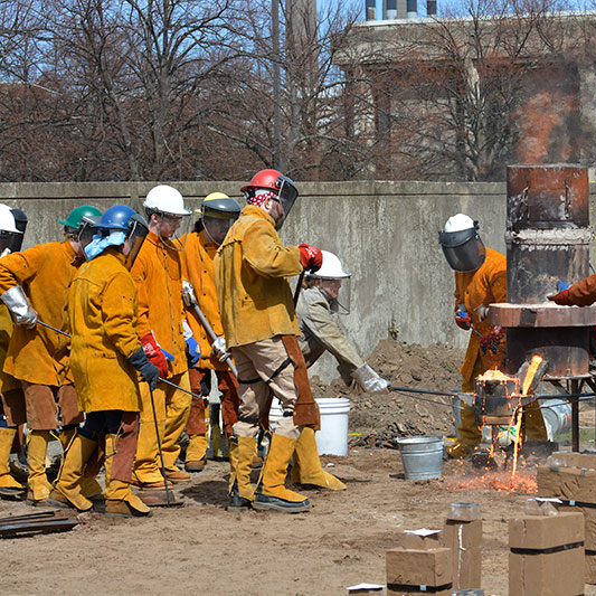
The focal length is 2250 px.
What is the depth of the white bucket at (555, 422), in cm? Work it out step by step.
Edges: (555, 398), (555, 441)
Physical size ≈ 38.2 cm
Size in pixels = 441 - 398 = 43 px
Distance from the camera = focal length * physical size / size in pixels = 2250 * 38.2 / 43 = 1998.8 cm
